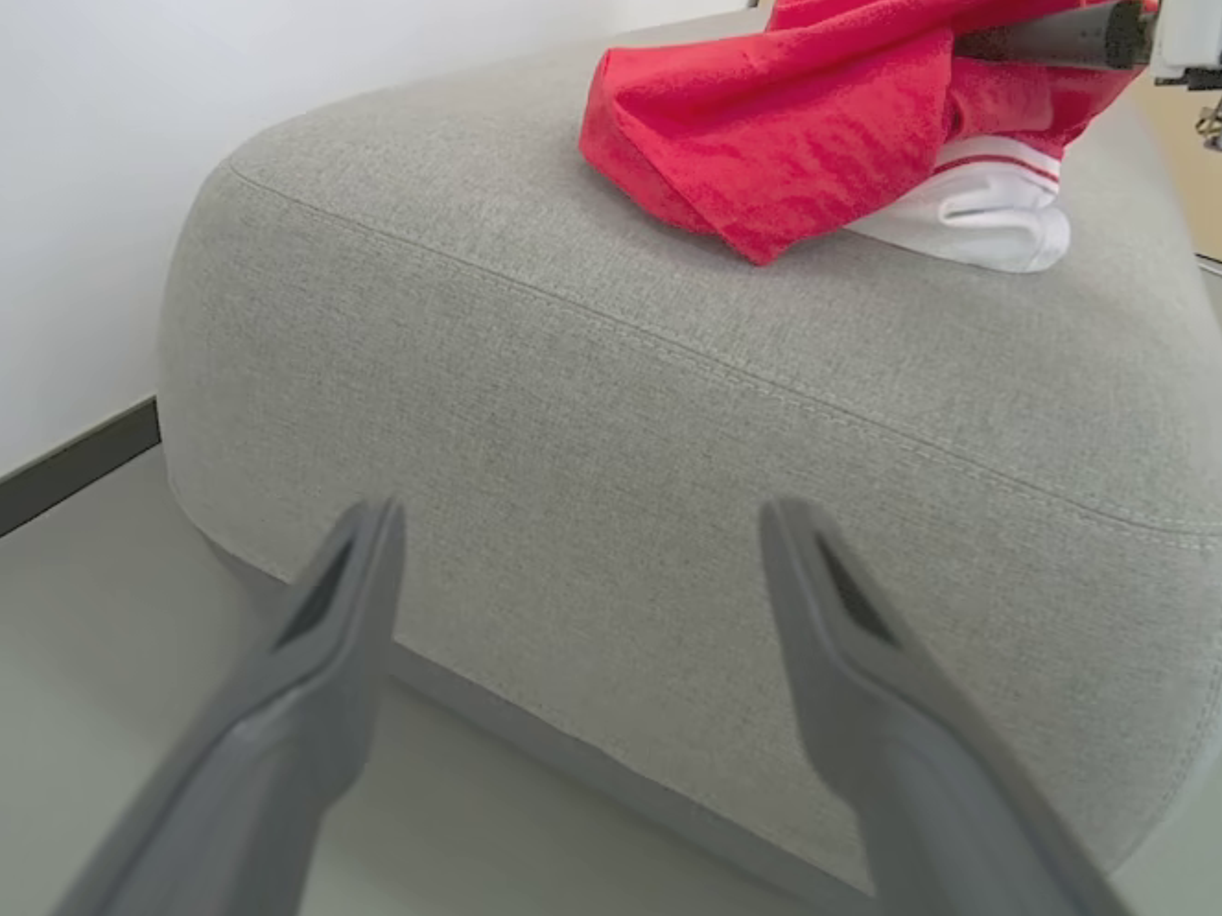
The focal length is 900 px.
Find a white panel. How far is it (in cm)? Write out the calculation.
Pixel: (979, 214)
Edges: (953, 260), (981, 136)
Apparent span = √((981 − 953)² + (260 − 136)²) = 127 px
True span ≈ 5.5 cm
Depth = focal length × true span / apparent span = 900 × 5.5 / 127 = 39.0 cm
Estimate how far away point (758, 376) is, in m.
0.357
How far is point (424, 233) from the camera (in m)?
0.405
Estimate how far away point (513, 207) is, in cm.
40.8
